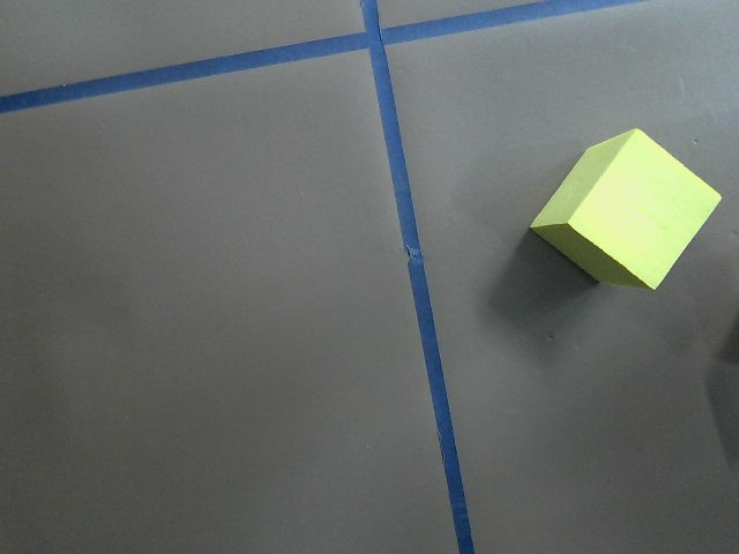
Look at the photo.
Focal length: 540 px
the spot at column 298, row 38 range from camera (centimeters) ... 32
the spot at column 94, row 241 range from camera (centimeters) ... 32
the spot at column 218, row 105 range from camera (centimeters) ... 32
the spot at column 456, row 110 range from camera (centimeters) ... 33
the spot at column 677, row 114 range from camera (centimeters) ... 34
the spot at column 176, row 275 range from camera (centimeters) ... 33
